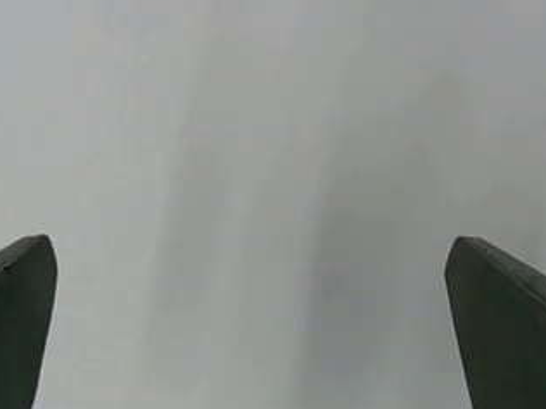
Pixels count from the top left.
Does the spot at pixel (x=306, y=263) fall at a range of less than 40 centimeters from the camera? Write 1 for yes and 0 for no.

1

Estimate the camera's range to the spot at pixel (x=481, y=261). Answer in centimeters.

Close to 13.0 centimeters.

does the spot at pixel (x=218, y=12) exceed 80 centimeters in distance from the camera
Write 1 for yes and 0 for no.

0

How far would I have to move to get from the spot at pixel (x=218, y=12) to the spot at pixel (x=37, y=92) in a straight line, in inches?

Approximately 4.3 inches.

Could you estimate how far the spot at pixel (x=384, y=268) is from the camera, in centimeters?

About 28.8 centimeters.

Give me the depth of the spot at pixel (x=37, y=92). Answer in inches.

I'd say 14.7 inches.

